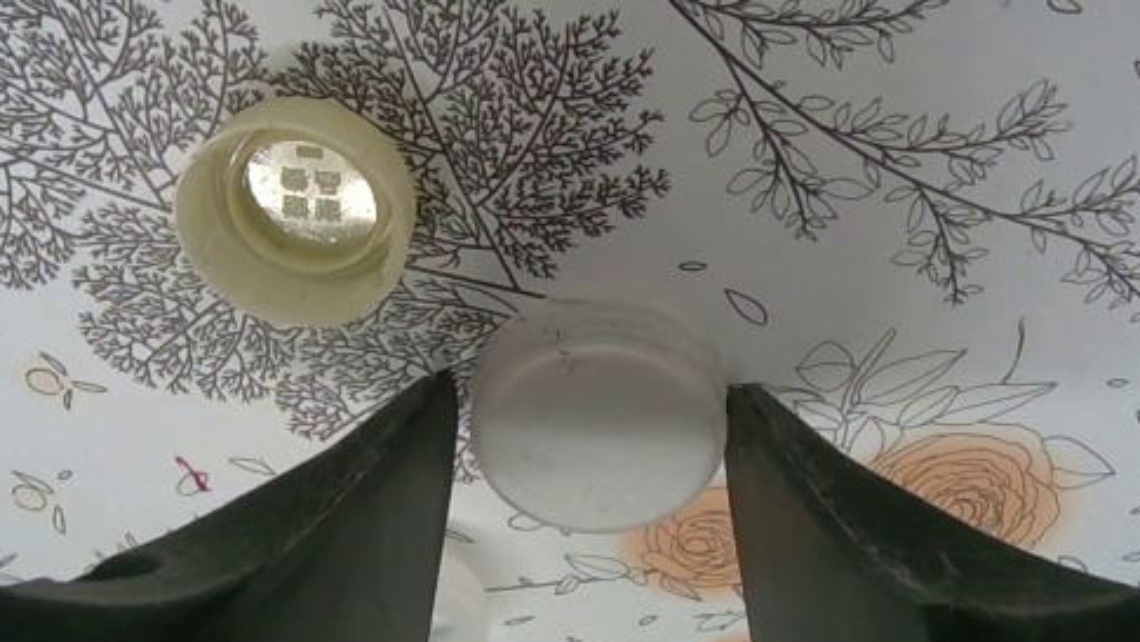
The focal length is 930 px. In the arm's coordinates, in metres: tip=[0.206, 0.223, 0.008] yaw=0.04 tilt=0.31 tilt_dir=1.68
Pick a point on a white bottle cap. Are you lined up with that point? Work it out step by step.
White bottle cap: pixel (600, 417)
Going straight down, the gripper lands at: (586, 397)
Gap right in the picture ≈ 0.003 m
Gap up in the picture ≈ 0.003 m
Picture right, in the arm's axes = (cos(yaw), sin(yaw)) = (cos(0.04), sin(0.04)) = (0.999, 0.040)
Picture up, in the arm's axes = (-sin(yaw), cos(yaw)) = (-0.040, 0.999)
Move = gap right · picture right + gap up · picture up = 0.003 · (0.999, 0.040) + 0.003 · (-0.040, 0.999) = (0.003, 0.003) m
Goal = tip + move = (0.206, 0.223) + (0.003, 0.003) = (0.209, 0.226) m
Length of the move = √(0.003² + 0.003²) = 0.004 m
Lined up (within 0.02 m)? 0.004 < 0.02, so yes
